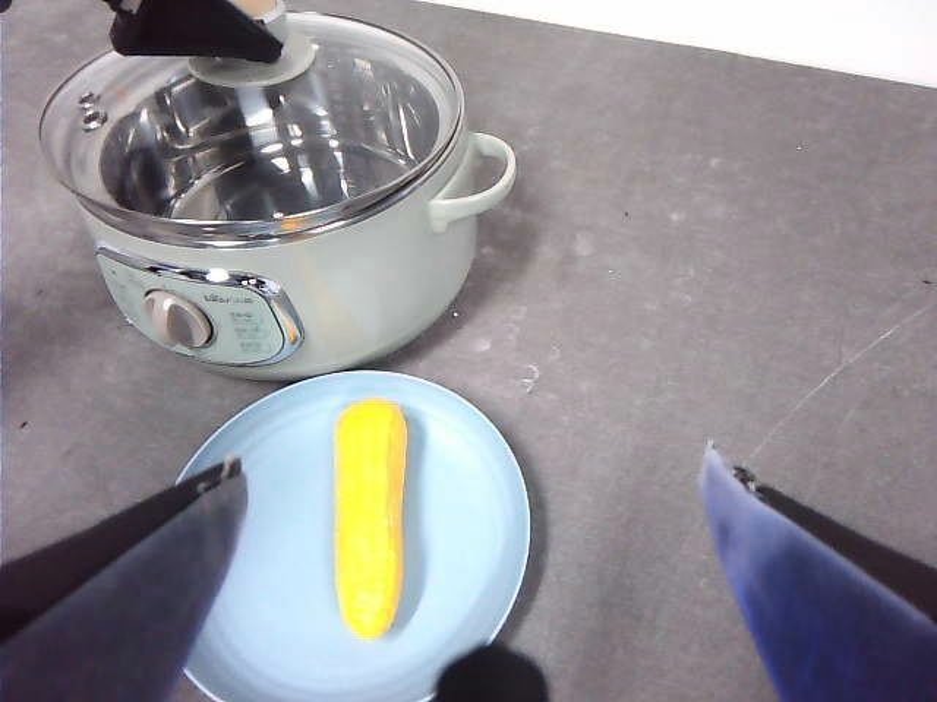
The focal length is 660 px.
### If I want the fingers aimed exactly at the plate at [274, 642], how do I shift them without going forward?
left 10.3 cm; down 18.6 cm

### Sideways distance, fingertips to the knob at [180, 325]?
left 16.2 cm

### Does the smooth yellow-orange oblong corn at [372, 424] sit on the left-hand side of the gripper in this picture?
yes

### If the end effector travels 50 cm straight along where it's pointed, does it stop short of the smooth yellow-orange oblong corn at [372, 424]?
no

